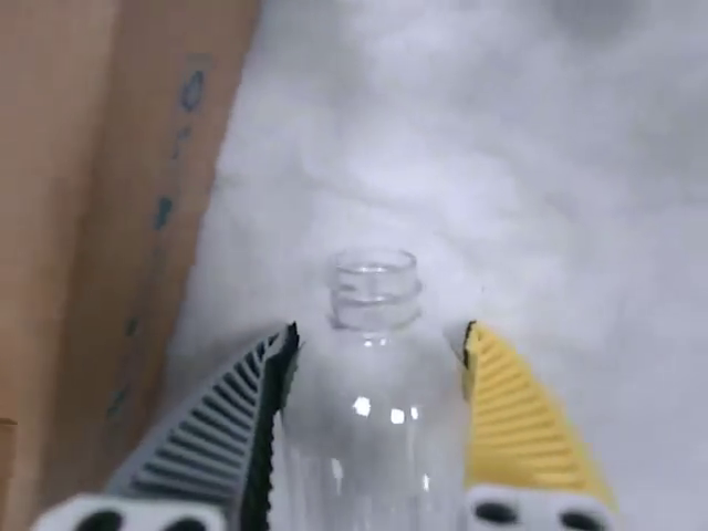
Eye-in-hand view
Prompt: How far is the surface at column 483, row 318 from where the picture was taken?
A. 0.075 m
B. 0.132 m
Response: B

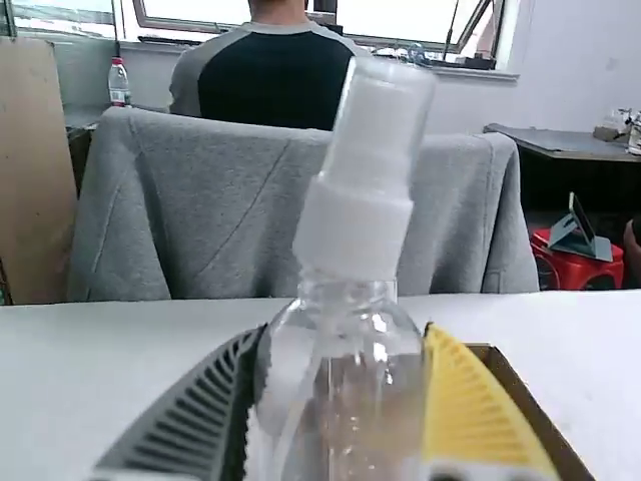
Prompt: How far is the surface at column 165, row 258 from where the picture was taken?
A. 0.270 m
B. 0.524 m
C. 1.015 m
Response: B

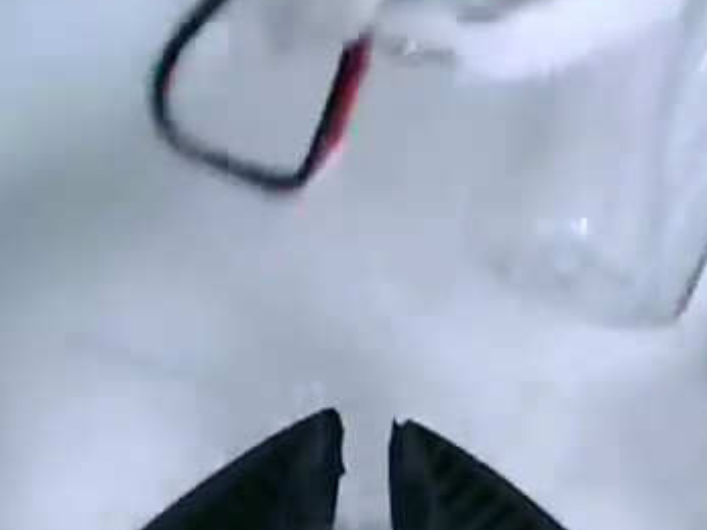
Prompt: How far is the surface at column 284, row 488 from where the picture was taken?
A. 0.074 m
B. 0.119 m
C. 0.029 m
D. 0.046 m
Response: B

